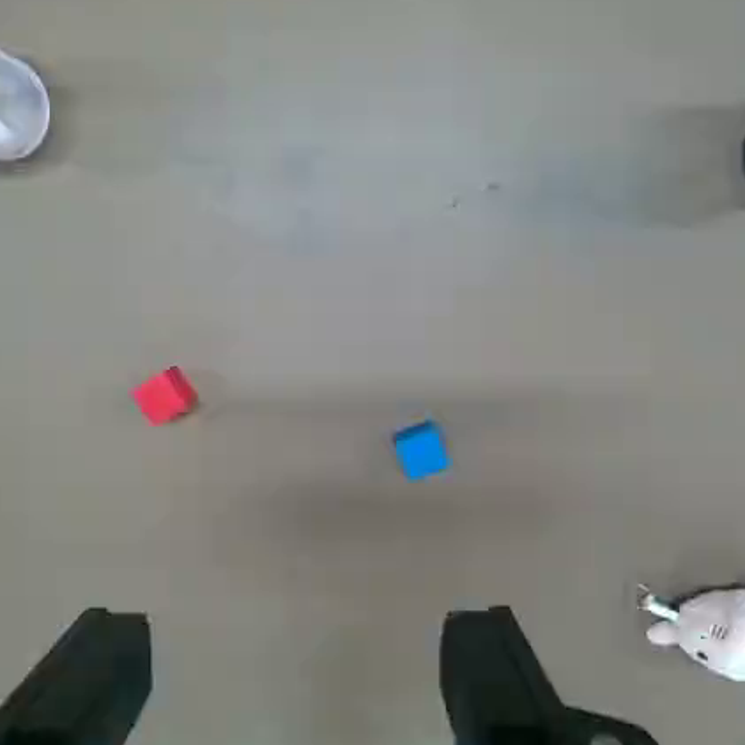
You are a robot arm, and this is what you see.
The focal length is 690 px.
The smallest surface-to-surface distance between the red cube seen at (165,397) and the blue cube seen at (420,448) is 169 mm.
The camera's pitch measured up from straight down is 9 degrees.
